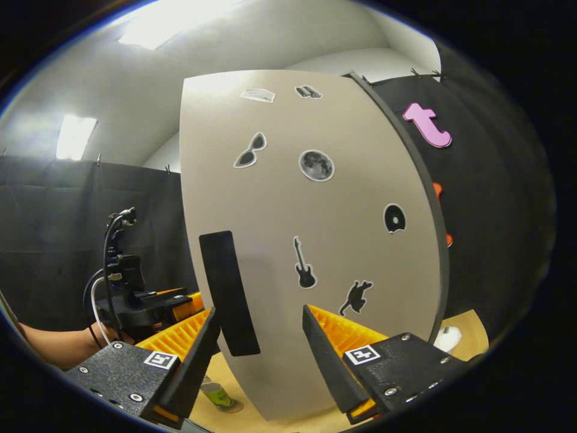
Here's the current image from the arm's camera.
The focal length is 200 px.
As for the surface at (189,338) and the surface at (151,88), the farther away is the surface at (151,88).
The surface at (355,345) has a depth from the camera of 84 millimeters.
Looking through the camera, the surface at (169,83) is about 984 millimeters away.
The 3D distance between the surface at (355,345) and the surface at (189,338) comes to 102 millimeters.
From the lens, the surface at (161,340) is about 75 millimeters away.
